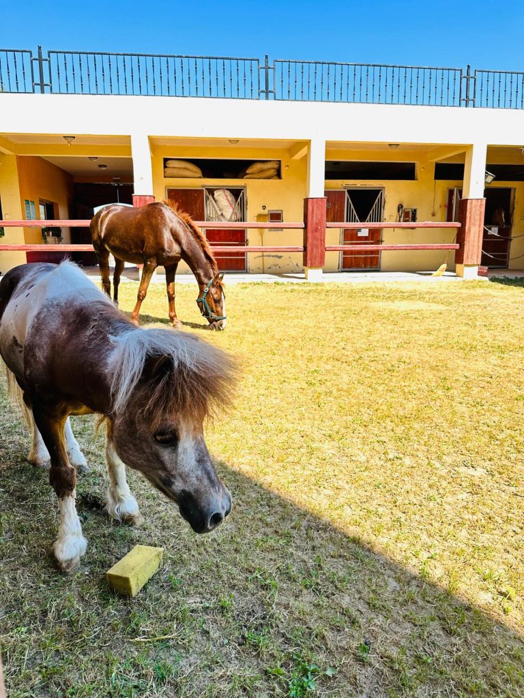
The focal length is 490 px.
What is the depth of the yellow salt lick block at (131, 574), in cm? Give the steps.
Endpoints: (114, 591), (158, 547)
Physical size ≈ 23.6 cm
Size in the image = sqrt((158 - 114)^2 + (591 - 547)^2) = 62 px
Depth = focal length * physical size / size in the image = 490 * 23.6 / 62 = 186.5 cm
